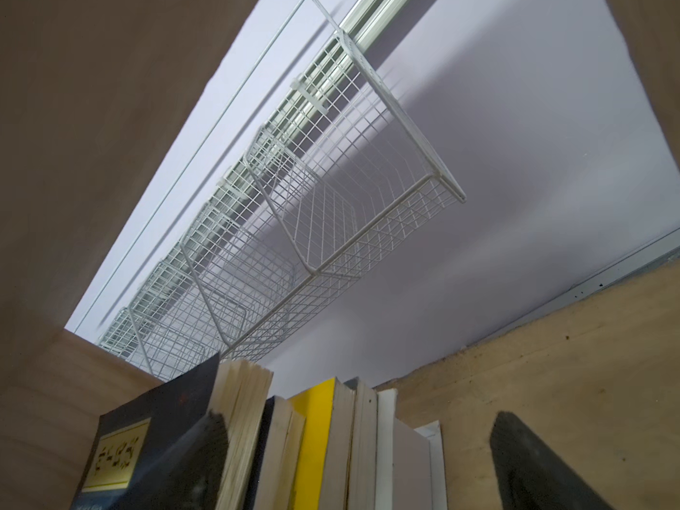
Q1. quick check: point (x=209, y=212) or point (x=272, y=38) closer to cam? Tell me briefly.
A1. point (x=272, y=38)

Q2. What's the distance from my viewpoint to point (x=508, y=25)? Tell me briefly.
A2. Roughly 0.284 metres.

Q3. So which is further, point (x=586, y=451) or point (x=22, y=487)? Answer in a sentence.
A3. Point (x=586, y=451) sits farther back.

